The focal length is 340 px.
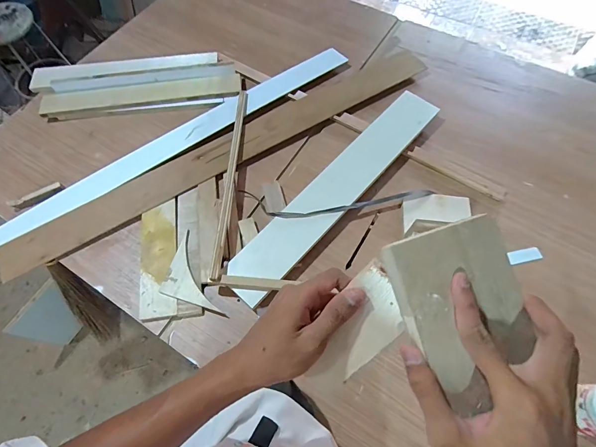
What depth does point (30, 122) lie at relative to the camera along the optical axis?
85.4 cm

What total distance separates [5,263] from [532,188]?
124.8 cm

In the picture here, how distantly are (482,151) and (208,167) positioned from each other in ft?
2.34

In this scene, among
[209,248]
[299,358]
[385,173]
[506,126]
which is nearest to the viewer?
[299,358]

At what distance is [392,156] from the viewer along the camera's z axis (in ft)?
2.76

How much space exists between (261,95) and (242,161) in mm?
222

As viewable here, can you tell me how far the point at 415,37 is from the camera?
107.8 centimetres

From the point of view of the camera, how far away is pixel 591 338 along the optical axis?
2.395ft

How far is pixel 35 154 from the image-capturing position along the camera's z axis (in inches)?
32.93

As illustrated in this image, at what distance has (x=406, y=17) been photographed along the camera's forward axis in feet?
7.03

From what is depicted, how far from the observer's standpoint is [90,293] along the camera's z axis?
1.22m

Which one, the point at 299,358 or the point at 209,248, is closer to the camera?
the point at 299,358

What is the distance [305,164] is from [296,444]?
62.7 cm

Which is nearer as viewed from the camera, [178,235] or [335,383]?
[335,383]

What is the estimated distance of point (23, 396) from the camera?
1.24 m

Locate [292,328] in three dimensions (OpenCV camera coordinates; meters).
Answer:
(-0.006, 0.089, 0.287)

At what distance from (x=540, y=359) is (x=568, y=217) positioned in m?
0.75

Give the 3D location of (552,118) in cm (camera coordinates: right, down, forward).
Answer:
(68.8, -28.5, 98.4)

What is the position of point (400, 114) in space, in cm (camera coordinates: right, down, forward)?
(25.8, -28.0, 89.3)

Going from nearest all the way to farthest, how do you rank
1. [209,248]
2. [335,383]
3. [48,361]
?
[335,383] < [209,248] < [48,361]

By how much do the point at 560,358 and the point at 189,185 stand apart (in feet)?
2.47

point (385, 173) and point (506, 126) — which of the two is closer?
point (385, 173)

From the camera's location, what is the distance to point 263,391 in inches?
19.63
